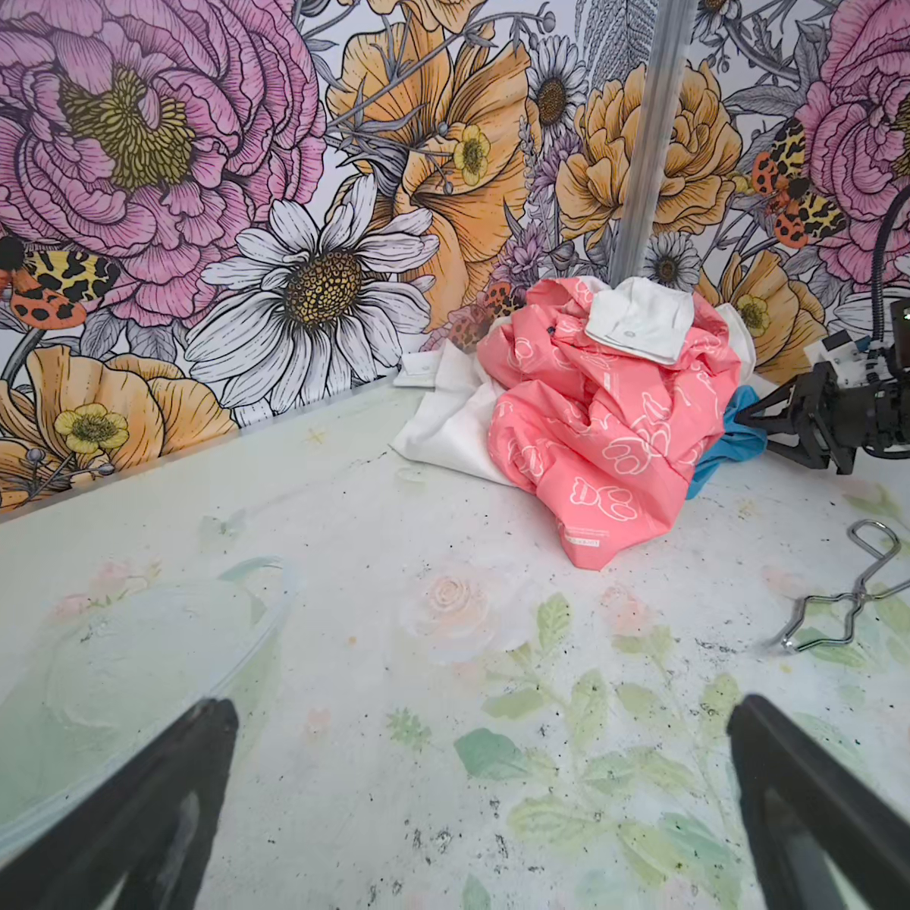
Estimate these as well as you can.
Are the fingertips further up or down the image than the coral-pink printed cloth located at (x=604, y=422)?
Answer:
down
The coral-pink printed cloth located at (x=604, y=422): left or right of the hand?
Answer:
right
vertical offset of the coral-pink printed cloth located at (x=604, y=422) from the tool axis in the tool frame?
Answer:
down by 10 cm
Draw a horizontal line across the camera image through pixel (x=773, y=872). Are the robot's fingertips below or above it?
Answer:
above
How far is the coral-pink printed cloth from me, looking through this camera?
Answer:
about 46 cm
